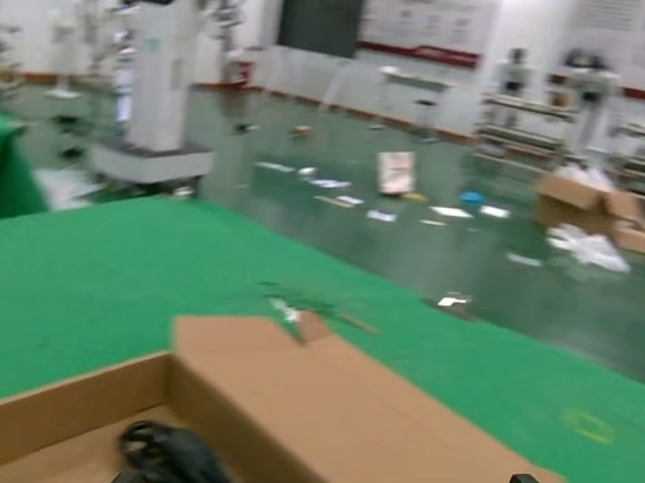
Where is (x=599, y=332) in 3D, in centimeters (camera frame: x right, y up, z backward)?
(139.4, -45.9, -263.8)

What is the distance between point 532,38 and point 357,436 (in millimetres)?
6917

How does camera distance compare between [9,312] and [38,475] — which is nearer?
[38,475]

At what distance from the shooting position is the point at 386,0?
667.0 cm

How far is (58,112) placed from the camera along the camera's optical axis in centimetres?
482.6

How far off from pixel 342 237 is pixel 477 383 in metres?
2.700

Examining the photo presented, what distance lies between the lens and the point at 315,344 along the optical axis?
22.20 inches

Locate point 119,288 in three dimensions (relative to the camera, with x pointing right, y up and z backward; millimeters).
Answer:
(-241, -56, -597)

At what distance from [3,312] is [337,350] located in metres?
0.348

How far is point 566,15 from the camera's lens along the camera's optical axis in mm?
6141

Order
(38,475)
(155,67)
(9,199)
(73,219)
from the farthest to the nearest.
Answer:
(155,67), (9,199), (73,219), (38,475)

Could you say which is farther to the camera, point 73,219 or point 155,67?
point 155,67

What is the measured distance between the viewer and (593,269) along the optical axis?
11.396 ft

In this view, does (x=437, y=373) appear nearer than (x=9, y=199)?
Yes

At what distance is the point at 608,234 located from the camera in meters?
4.004

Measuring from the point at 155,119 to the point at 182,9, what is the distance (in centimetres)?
63.6

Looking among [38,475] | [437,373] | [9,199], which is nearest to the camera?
[38,475]

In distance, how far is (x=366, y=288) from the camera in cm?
73.7

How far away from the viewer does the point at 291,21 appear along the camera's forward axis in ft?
22.083

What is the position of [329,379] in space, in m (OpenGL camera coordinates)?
(0.007, -0.129, -0.478)

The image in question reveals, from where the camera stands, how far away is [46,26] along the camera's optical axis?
5.556m

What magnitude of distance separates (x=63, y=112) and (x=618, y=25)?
5.988 m

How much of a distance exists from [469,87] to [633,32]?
178.9 centimetres
